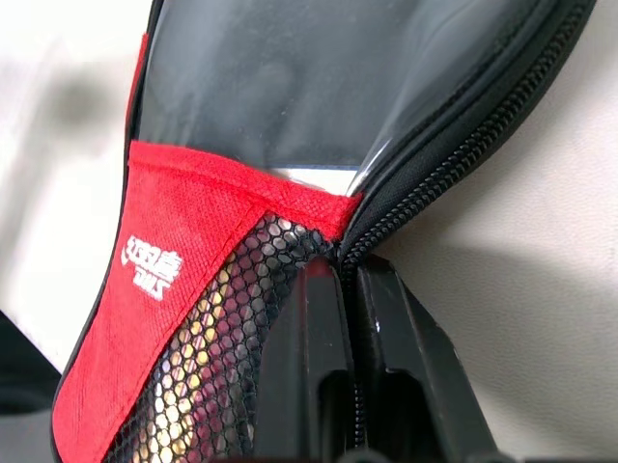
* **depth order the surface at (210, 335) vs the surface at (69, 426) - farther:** the surface at (69, 426)
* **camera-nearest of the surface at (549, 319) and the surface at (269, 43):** the surface at (549, 319)
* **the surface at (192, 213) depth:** 118 millimetres
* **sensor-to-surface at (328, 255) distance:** 88 millimetres
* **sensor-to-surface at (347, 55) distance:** 106 millimetres
